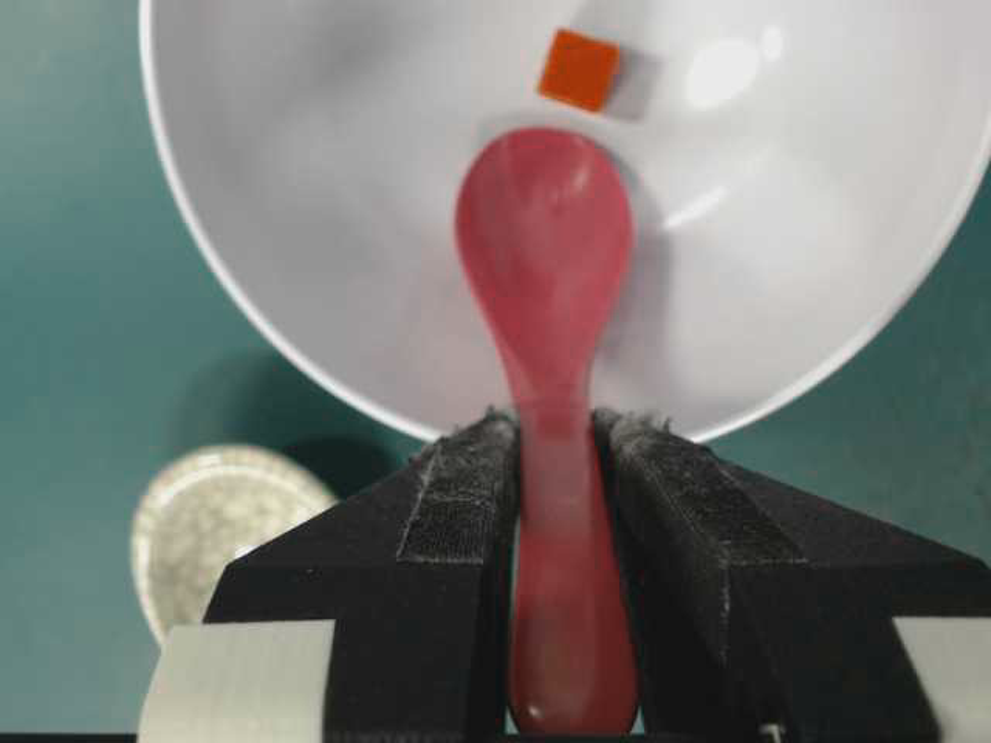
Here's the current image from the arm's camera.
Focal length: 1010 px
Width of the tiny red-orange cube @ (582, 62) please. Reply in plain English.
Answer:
Roughly 0.015 metres.
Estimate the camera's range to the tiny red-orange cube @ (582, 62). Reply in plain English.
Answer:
Its depth is about 0.221 metres.
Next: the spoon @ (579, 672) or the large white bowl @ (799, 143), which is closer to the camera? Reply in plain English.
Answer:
The spoon is in front.
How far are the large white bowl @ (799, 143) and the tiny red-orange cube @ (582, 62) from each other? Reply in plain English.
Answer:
Roughly 0.050 metres in a straight line.
